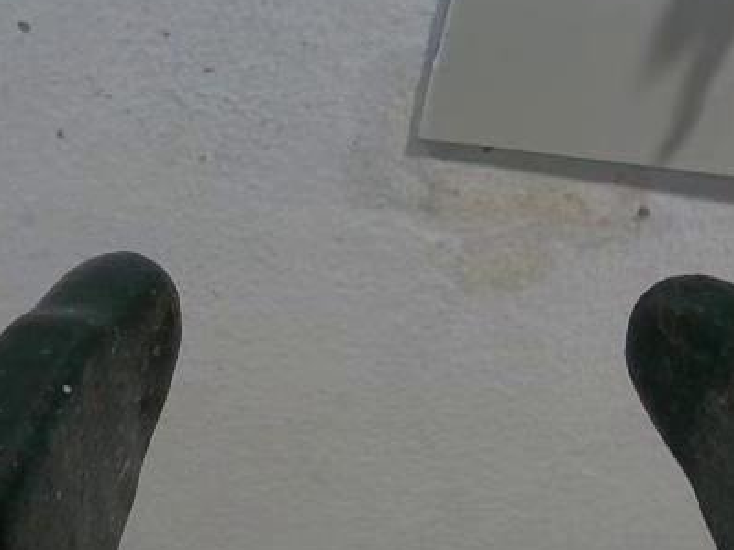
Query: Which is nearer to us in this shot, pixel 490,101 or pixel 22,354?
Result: Looking at pixel 490,101 and pixel 22,354, what sits nearer the lens is pixel 22,354.
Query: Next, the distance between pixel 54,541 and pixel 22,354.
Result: The actual distance between pixel 54,541 and pixel 22,354 is close to 1.7 centimetres.
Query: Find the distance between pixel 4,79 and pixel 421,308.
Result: Pixel 4,79 and pixel 421,308 sit about 15.5 centimetres from each other.
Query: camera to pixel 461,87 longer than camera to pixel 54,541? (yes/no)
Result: yes
